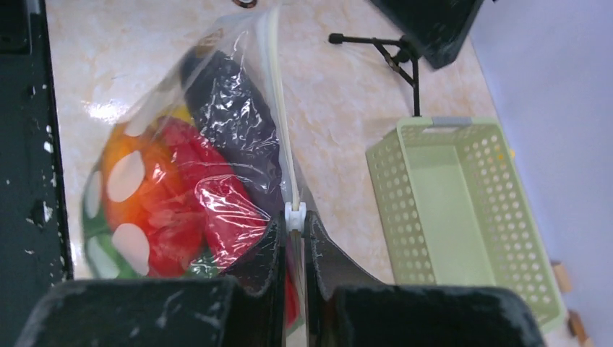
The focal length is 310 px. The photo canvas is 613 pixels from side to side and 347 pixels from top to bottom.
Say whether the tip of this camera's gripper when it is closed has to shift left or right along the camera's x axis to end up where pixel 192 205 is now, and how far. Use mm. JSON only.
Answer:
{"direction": "left", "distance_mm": 53}

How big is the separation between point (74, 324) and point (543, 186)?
732mm

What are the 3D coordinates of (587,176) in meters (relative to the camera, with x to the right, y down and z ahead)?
(0.480, 0.001, 0.528)

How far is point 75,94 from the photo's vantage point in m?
0.316

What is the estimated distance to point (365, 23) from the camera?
0.524 metres

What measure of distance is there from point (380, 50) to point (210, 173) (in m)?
0.415

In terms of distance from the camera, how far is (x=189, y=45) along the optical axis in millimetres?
381

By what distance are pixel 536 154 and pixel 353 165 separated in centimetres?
40.6

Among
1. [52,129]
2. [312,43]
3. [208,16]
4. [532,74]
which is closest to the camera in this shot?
[52,129]

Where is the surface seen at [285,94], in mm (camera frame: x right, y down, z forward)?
(-28, -110, 421)

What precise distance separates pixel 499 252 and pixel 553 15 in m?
0.423

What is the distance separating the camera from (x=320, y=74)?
17.92 inches

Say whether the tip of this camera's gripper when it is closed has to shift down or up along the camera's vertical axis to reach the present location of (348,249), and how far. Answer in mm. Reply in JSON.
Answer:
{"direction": "down", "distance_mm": 74}

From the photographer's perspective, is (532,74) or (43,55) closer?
(43,55)

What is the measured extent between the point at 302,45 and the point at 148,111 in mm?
318

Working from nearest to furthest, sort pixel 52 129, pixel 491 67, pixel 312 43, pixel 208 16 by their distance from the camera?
1. pixel 52 129
2. pixel 208 16
3. pixel 312 43
4. pixel 491 67

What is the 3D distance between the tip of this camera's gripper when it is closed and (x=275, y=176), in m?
0.024

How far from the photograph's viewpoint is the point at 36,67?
30.6cm

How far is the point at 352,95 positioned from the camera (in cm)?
47.1

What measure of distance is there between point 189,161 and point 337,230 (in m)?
0.271

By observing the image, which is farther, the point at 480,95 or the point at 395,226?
the point at 480,95

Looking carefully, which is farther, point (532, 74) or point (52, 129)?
point (532, 74)

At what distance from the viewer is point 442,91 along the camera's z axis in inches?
22.17

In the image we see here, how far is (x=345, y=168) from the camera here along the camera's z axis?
432 mm

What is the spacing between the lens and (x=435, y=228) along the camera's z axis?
469 mm

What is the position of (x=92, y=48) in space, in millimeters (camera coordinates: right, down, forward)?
(-231, -138, 334)

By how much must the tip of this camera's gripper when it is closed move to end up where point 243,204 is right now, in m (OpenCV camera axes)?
(-0.027, -0.006, 0.004)
